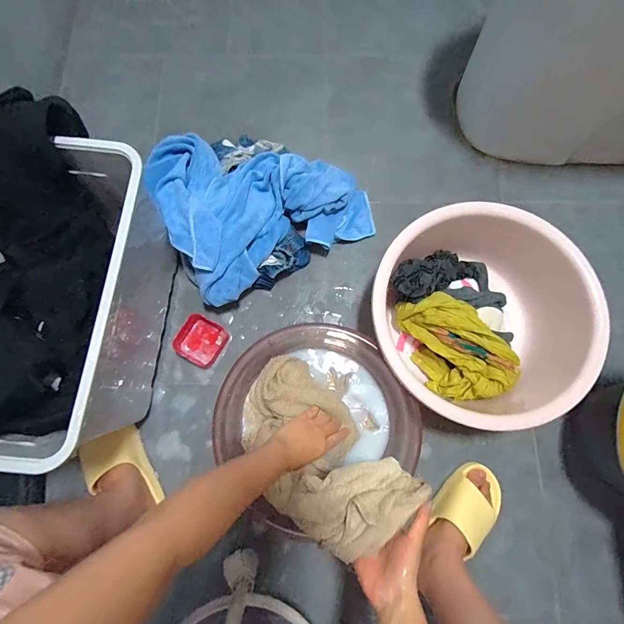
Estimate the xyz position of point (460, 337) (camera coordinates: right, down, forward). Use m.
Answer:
(0.267, 0.045, 0.637)

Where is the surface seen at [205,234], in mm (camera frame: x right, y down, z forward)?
(-191, -139, 636)

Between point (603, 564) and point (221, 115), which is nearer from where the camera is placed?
point (603, 564)

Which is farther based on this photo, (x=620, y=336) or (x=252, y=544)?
(x=620, y=336)

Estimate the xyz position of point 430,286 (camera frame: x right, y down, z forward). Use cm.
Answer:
(21.8, -4.7, 65.4)

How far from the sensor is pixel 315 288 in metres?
0.758

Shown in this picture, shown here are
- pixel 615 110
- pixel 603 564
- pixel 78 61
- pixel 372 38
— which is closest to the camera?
pixel 603 564

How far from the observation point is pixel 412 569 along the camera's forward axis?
0.411 m

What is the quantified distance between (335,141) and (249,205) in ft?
0.946

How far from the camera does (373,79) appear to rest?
34.56 inches

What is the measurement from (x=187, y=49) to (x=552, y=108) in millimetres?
843

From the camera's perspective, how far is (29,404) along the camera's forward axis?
491 mm

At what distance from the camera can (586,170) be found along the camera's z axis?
82.0 centimetres

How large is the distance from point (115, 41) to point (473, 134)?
0.865 meters

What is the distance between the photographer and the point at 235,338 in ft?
2.395

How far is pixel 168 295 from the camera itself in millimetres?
734

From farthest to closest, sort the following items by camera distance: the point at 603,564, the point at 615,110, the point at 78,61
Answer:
the point at 78,61
the point at 615,110
the point at 603,564

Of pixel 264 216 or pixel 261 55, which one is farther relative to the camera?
pixel 261 55

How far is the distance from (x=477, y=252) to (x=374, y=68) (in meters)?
0.540

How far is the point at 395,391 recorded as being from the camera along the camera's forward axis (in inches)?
24.36

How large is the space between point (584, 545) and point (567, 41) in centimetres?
90.8

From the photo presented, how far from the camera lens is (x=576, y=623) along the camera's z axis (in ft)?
2.024

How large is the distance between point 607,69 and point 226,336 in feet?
2.851
